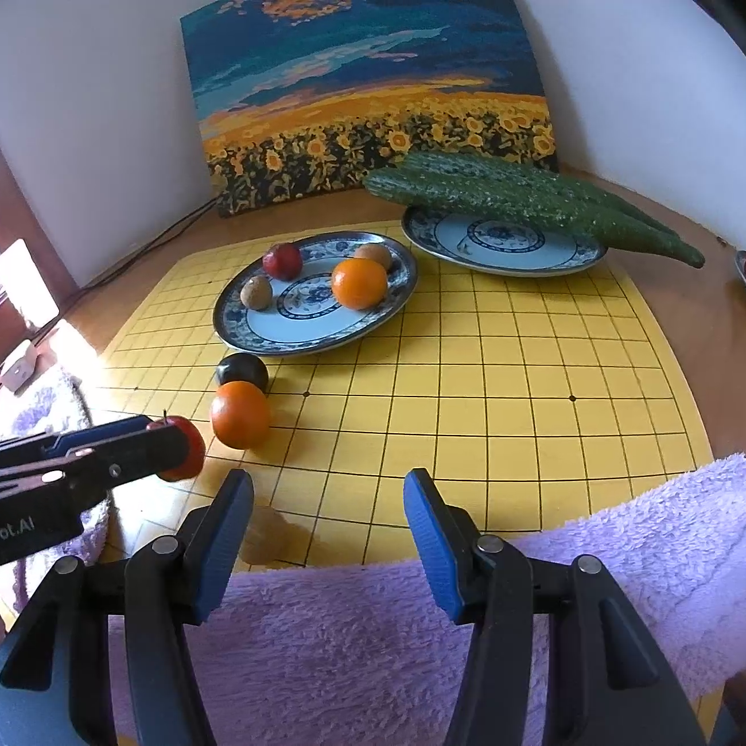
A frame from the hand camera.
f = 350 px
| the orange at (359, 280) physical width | 3.3 centimeters. |
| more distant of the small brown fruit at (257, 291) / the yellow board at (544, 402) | The small brown fruit. |
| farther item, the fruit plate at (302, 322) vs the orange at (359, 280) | The fruit plate. |
